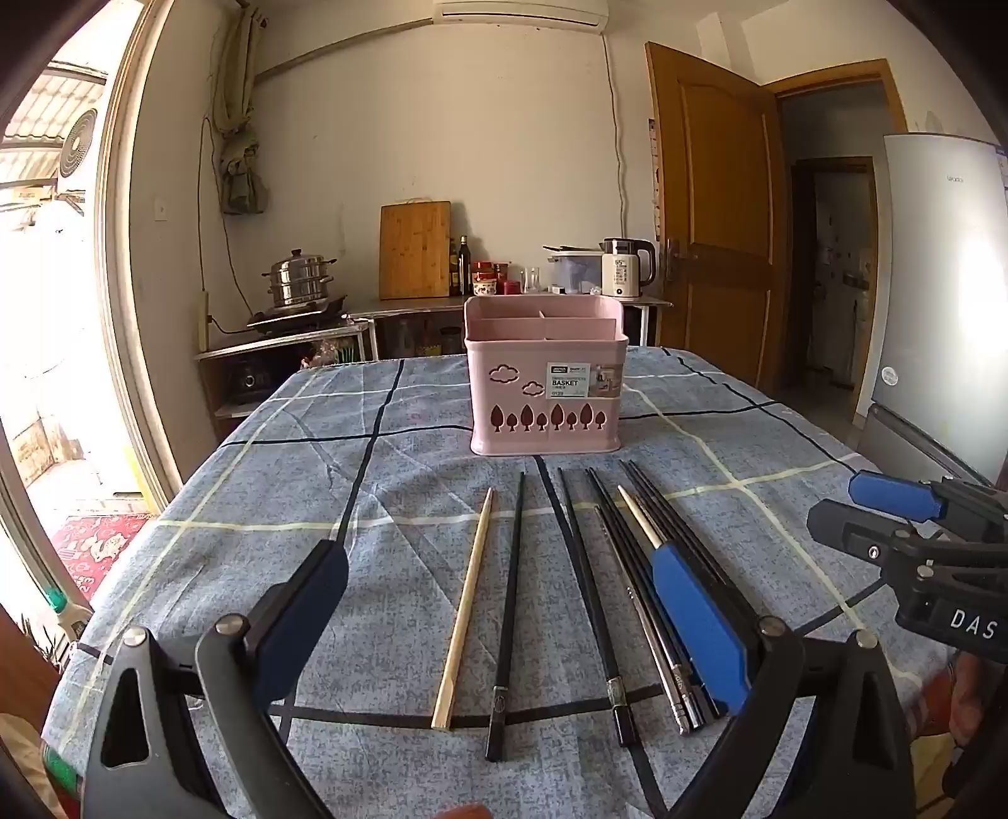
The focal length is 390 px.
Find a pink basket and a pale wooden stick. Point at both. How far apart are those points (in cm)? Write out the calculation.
Pink basket: pixel (547, 356), depth ≈ 32.9 cm
Pale wooden stick: pixel (446, 695), depth ≈ 15.2 cm
Gap in the image plane ≈ 20.1 cm
Depth gap = 32.9 - 15.2 = 17.7 cm
Straight-line distance = √(gap in the image plane² + depth gap²) = √(20.1² + 17.7²) = 26.8 cm
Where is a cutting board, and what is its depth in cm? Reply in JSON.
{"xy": [414, 240], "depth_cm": 148.6}
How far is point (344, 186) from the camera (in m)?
1.379
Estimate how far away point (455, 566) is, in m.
0.237
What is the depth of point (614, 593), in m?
0.210
